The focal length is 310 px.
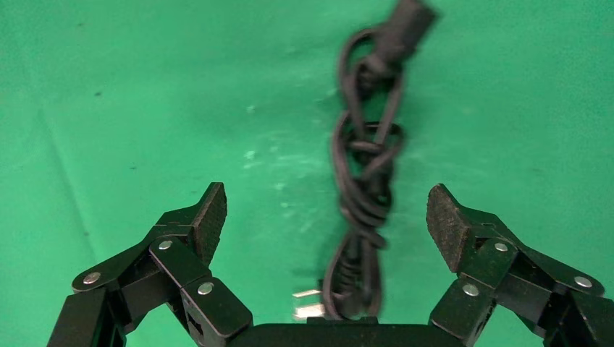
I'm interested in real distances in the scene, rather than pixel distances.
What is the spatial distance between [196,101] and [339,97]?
0.327 ft

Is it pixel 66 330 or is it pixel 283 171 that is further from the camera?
pixel 283 171

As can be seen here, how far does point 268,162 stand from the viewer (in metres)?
0.228

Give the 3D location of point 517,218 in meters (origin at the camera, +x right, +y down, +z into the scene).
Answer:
(0.153, 0.032, 0.224)

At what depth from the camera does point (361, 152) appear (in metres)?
0.206

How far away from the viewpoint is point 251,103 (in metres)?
0.215

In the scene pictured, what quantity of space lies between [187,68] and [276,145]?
0.079 metres

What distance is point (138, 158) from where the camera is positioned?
0.239 m

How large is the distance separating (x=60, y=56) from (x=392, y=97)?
22.6 cm

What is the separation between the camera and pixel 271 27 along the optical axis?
19.8 centimetres

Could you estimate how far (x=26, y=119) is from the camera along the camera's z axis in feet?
0.775

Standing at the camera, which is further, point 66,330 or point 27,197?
point 27,197

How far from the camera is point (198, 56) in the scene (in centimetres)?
20.7

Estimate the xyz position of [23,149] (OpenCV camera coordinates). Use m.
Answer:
(-0.214, -0.018, 0.245)

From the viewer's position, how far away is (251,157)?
0.228 metres

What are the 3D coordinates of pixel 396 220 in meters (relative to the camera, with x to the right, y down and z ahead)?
(0.073, 0.037, 0.239)

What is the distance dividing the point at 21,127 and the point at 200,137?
0.448 feet

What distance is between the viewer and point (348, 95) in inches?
7.77

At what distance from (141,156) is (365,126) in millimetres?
169

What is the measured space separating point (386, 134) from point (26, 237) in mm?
304
